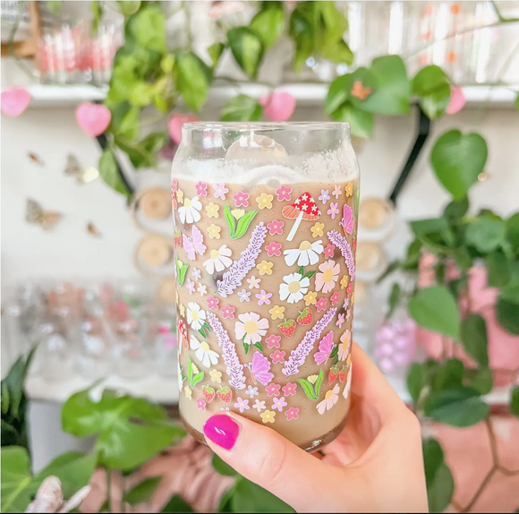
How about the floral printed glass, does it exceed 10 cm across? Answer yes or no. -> no
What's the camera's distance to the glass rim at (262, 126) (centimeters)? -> 27.4
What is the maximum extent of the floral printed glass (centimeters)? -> 12.3
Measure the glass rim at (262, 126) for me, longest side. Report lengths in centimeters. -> 6.7
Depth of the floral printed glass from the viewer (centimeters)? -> 27.2
